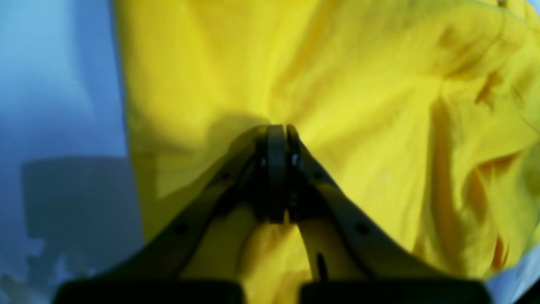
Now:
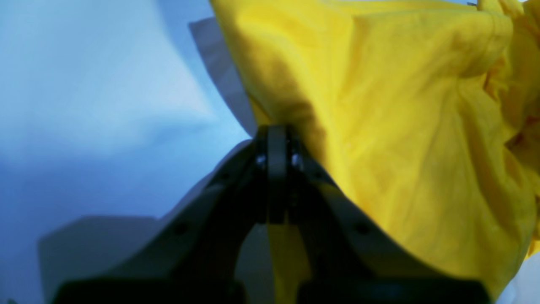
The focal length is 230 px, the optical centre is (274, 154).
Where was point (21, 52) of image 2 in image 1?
out of view
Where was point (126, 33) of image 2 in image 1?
out of view
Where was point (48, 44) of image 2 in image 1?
out of view
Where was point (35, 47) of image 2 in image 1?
out of view
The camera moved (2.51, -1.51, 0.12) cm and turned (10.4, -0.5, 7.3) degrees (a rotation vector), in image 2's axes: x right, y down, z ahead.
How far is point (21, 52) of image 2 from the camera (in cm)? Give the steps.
Same point in image 1: out of view, so can't triangulate
Depth ~ 9.4 cm
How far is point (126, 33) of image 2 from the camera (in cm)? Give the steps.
Same point in image 1: out of view, so can't triangulate
Depth ~ 10.6 cm
